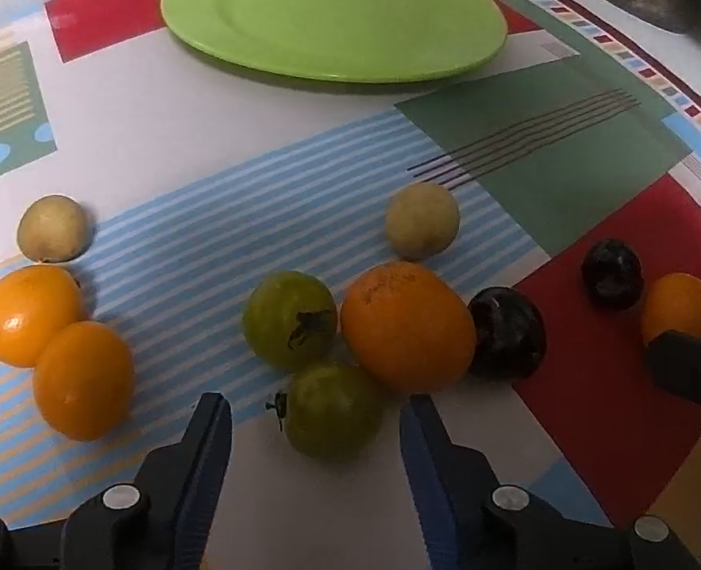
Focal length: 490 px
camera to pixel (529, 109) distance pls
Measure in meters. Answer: 0.247 meters.
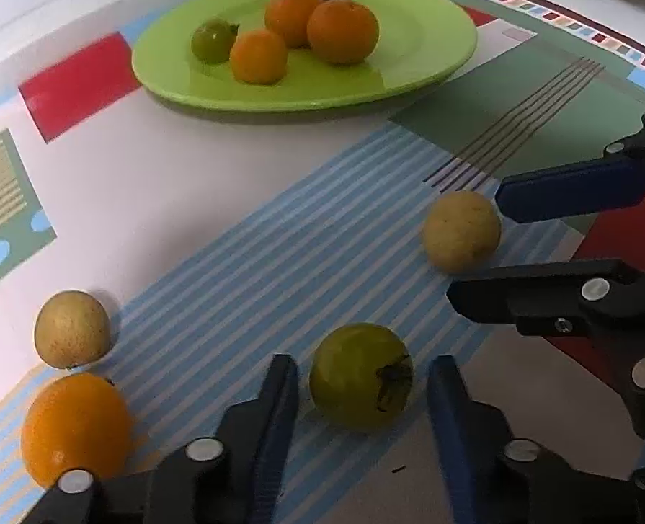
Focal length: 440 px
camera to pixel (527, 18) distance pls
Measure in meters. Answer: 0.302 meters.
